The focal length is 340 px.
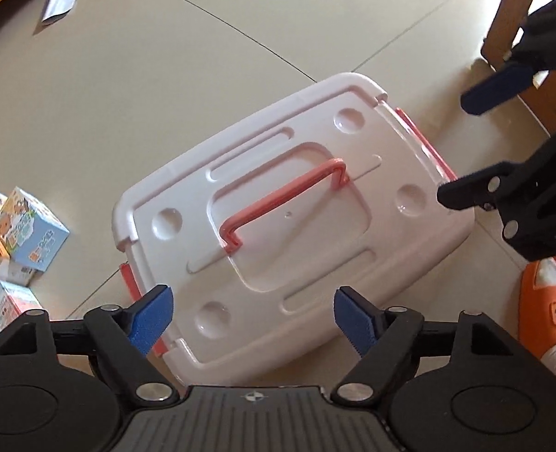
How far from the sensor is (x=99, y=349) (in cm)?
7.3

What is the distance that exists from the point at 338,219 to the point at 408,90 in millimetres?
341

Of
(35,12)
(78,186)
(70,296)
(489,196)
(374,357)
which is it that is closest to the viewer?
(374,357)

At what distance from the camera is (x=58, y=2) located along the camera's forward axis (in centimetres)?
67.1

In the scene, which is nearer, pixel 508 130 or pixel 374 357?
pixel 374 357

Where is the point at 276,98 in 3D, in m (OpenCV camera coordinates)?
(-0.001, -0.195, 0.500)

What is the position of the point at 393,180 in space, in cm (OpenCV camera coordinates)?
(9.5, -3.6, 26.9)

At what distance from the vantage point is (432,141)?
17.91 inches

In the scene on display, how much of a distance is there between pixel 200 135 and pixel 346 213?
0.31m

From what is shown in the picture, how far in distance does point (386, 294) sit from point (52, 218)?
1.552 ft

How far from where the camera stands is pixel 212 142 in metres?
0.29

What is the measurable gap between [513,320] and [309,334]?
33.4 cm

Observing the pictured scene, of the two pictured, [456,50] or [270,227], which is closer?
[270,227]

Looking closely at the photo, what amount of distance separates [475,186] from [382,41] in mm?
498

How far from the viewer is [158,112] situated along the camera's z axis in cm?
51.4

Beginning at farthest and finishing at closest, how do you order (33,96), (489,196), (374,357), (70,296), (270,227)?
(33,96) → (70,296) → (270,227) → (489,196) → (374,357)

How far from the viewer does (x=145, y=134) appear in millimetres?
504

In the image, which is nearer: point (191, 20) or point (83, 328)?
point (83, 328)

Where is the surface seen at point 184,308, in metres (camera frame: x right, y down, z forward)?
(-0.071, 0.064, 0.252)

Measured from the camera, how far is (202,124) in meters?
0.50

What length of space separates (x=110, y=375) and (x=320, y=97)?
28.5 centimetres

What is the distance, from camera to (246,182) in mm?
279

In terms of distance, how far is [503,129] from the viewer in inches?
17.84
